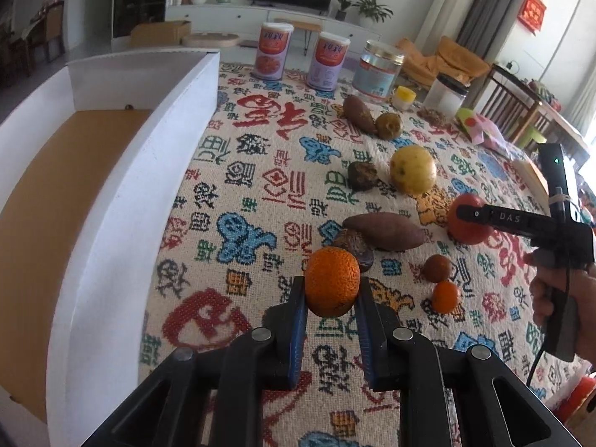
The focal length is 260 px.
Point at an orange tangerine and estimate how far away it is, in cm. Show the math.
Pixel: (332, 281)
Edges: (332, 246), (332, 316)
Span in pixels = 316 - 246 = 70 px
Real span ≈ 3.2 cm
Distance = focal length · real span / span in pixels = 260 · 3.2 / 70 = 11.9 cm
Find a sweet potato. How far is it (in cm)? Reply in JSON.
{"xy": [385, 230], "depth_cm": 25.8}
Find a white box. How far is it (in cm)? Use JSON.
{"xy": [122, 209], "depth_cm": 12.9}
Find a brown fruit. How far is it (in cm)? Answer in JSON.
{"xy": [436, 268], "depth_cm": 25.5}
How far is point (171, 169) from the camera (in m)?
0.220
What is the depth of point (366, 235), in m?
0.265
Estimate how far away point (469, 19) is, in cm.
183.6
